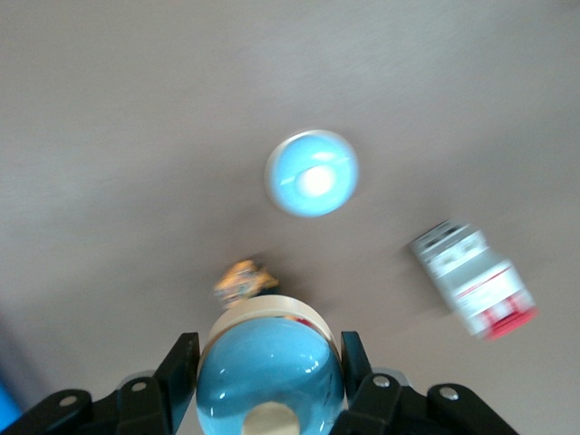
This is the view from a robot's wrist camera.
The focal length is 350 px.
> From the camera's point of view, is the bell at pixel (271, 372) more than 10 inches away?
no
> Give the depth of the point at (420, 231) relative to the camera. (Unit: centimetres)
about 28.6 centimetres
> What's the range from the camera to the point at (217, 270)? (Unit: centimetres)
about 29.3 centimetres
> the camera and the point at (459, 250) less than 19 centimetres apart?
no
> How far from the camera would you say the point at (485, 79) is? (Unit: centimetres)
about 25.5 centimetres
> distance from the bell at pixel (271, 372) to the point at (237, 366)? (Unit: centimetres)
about 1.2 centimetres
